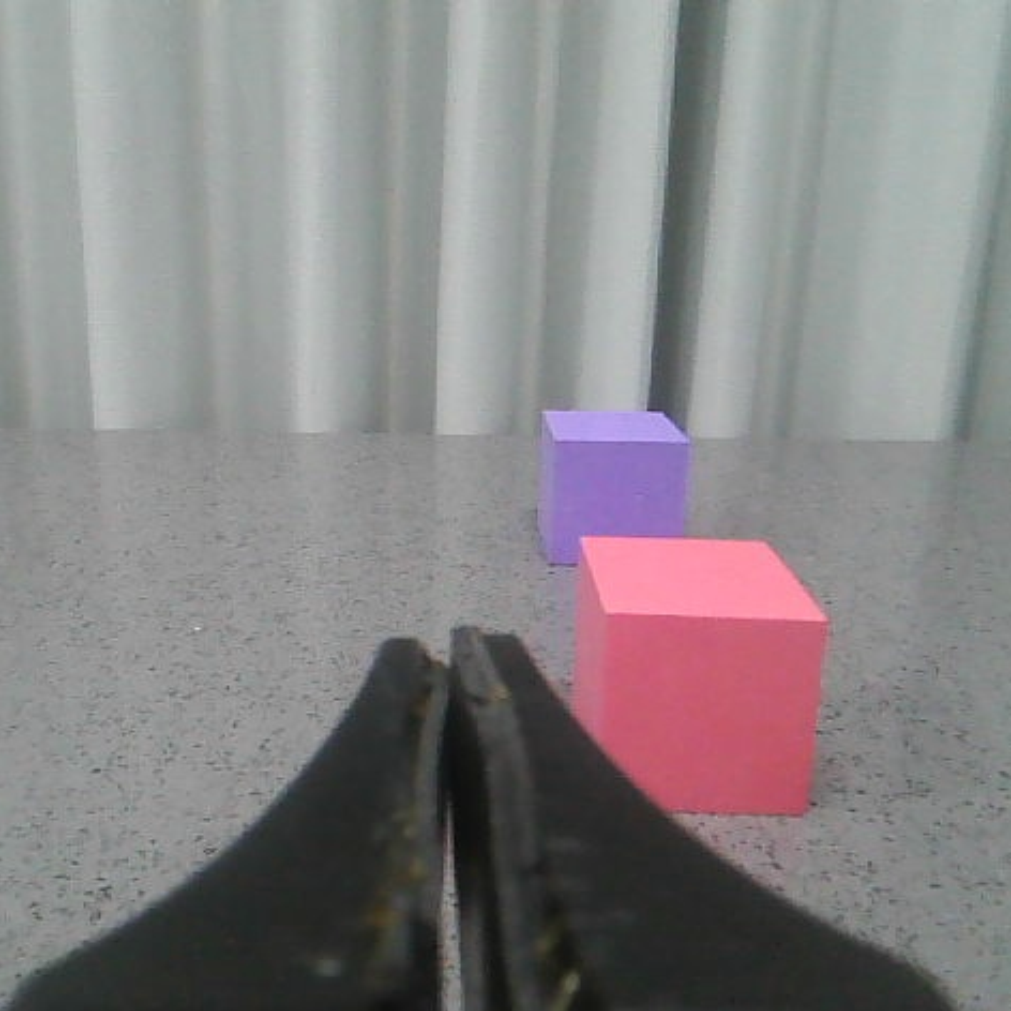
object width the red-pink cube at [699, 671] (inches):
2.8
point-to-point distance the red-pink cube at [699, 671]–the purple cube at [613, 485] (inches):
7.6
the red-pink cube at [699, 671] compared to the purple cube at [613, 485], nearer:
red-pink cube
